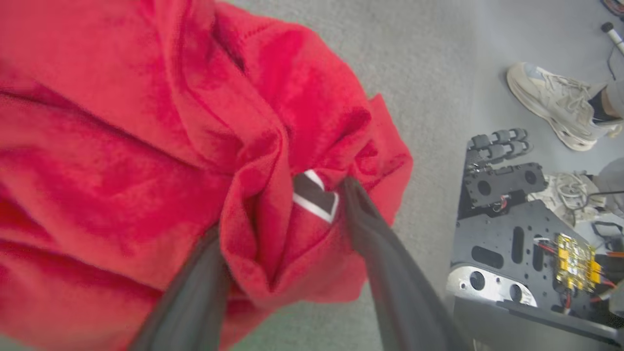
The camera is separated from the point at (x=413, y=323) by 2.1 in.
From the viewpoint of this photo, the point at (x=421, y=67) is 6.1 in away.
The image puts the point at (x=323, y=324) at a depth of 4.1 in.
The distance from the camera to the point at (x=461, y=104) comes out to 6.4 in.
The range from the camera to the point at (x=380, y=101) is 5.2 in.
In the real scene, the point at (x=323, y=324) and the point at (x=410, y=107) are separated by 5.0 in, point to point.
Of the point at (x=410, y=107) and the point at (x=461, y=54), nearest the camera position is the point at (x=410, y=107).
